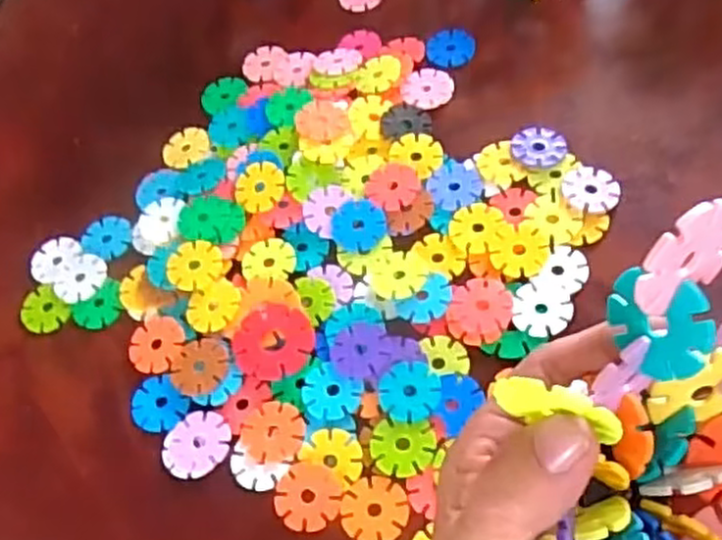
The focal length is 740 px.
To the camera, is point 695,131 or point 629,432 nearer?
point 629,432

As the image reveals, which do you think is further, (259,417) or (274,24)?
(274,24)

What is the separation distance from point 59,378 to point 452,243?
0.230 meters

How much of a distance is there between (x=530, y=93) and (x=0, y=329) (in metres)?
0.346

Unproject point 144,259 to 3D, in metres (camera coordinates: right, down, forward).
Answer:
(-0.127, -0.006, 0.443)

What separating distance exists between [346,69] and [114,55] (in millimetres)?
183

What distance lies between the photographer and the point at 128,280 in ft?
1.427

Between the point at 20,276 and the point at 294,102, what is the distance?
19.7 cm

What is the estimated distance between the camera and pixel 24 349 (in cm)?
42.9

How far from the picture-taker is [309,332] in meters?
0.394

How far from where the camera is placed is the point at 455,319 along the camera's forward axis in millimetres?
382

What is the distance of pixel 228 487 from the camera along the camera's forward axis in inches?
14.28

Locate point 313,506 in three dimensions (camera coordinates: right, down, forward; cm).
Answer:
(-2.3, 11.2, 34.7)

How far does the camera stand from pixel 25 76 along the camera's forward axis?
21.79 inches

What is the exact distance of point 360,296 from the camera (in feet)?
1.329

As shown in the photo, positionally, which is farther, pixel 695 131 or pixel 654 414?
pixel 695 131

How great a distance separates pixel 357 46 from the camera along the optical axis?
50.6 cm

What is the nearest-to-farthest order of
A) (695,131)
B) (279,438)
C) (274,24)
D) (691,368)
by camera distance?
(691,368) < (279,438) < (695,131) < (274,24)

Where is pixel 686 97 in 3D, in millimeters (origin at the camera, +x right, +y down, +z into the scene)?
(195, -103, 445)

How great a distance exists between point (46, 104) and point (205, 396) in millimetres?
273

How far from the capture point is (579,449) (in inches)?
6.58

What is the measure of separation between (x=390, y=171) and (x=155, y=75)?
20.4 centimetres

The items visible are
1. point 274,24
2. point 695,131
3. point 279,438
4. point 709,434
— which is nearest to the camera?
point 709,434
